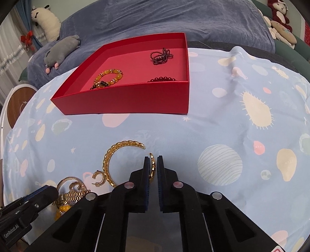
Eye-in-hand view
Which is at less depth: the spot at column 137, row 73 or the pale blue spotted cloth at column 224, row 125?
the pale blue spotted cloth at column 224, row 125
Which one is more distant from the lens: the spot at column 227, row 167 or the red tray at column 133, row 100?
the red tray at column 133, row 100
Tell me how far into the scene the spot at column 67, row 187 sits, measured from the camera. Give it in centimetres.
roughly 12.3 cm
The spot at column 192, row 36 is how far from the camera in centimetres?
roughly 62.8 cm
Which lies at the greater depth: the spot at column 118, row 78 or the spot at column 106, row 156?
the spot at column 118, row 78
